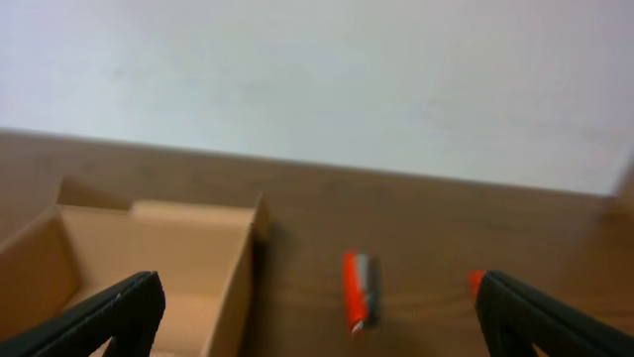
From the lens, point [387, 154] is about 640 mm away.
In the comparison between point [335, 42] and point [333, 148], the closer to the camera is point [335, 42].
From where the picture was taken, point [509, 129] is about 599 mm away.
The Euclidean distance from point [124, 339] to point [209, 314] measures 285 mm.
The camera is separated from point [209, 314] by 325 mm.
